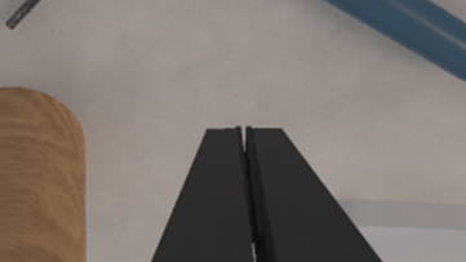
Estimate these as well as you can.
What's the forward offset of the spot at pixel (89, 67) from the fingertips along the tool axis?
0.058 m from the fingertips.
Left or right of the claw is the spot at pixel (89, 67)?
Looks like left.
